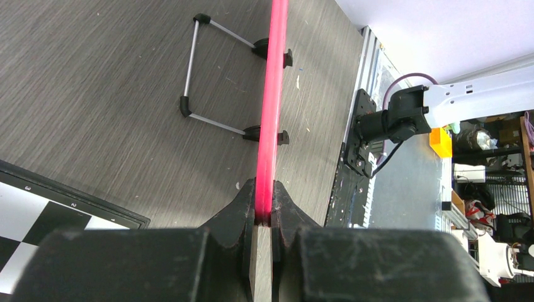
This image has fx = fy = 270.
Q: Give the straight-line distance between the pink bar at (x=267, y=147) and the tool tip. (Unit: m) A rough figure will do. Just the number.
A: 0.05
